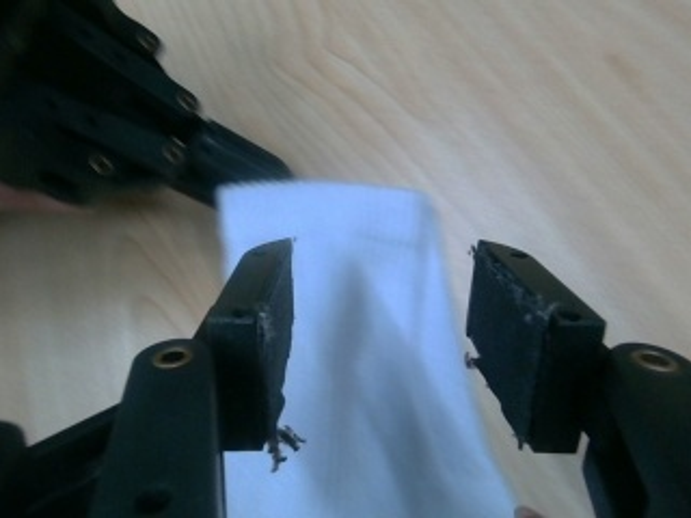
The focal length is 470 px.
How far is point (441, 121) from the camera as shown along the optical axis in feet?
0.657

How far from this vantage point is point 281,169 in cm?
17.4

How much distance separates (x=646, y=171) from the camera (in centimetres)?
18.3

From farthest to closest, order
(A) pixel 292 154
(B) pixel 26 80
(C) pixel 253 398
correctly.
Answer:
(A) pixel 292 154 > (B) pixel 26 80 > (C) pixel 253 398

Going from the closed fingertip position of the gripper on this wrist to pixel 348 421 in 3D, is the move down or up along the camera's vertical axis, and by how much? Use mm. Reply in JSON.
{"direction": "down", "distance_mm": 46}

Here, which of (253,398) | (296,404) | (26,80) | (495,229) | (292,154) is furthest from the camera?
(292,154)

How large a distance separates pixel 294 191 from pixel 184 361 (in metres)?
0.111

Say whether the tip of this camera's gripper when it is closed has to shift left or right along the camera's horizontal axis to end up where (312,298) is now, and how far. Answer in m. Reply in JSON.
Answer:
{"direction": "left", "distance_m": 0.018}

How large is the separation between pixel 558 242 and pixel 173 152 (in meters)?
0.138

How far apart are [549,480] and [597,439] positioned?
0.280 ft

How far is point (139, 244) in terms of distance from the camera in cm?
18.4

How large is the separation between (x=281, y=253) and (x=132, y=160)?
0.076 meters

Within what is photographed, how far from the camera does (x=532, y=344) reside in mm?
75

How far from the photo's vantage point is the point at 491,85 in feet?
0.678

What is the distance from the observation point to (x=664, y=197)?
178mm

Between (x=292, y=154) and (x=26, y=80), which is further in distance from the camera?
(x=292, y=154)

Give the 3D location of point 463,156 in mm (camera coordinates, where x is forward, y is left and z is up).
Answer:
(192, -48, 42)

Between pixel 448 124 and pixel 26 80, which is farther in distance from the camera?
pixel 448 124

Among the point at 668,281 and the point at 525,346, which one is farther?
the point at 668,281

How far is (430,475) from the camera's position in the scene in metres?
0.141

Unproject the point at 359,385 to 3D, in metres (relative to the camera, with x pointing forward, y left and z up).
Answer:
(0.154, -0.004, -0.041)

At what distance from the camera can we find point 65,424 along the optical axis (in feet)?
0.514

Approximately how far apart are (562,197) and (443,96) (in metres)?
0.067

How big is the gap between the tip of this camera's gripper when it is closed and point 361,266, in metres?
0.056

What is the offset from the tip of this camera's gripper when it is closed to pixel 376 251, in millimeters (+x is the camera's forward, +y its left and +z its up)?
(58, -5, 9)

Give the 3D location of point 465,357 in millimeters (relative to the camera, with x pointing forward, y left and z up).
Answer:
(156, -40, -33)

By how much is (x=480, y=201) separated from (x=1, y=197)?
0.164 m
